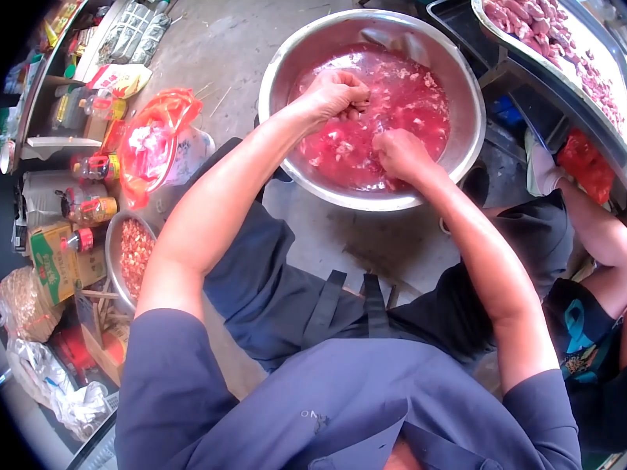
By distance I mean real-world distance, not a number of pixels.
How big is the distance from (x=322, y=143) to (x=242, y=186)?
0.210 meters

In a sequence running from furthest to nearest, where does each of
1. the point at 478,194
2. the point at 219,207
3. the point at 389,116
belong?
the point at 478,194
the point at 389,116
the point at 219,207

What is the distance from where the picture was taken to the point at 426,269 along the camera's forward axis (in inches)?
27.91

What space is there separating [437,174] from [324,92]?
18.7cm

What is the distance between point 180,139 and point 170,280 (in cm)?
50.4

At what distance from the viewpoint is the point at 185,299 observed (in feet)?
0.649

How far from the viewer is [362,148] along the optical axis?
0.406 metres

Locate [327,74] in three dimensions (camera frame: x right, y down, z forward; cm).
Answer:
(1.4, -21.5, 27.0)

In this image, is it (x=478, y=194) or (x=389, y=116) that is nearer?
(x=389, y=116)

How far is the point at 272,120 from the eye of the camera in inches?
9.91

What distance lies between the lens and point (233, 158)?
0.800 feet

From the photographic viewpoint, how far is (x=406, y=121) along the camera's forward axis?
0.387 meters

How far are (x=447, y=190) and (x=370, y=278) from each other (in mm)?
271

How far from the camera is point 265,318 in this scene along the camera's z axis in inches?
13.05

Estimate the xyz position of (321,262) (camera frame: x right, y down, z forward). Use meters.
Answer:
(0.024, 0.087, 0.760)

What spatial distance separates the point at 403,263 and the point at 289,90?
57.4 centimetres

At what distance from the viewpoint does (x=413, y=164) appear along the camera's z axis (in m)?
0.313

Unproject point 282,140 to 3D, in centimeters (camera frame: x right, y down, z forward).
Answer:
(-3.7, -10.9, 26.3)

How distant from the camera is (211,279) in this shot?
304 millimetres

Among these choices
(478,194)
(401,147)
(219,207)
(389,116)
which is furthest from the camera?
(478,194)

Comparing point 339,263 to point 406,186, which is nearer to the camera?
point 406,186

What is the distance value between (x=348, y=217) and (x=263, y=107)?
16.78 inches
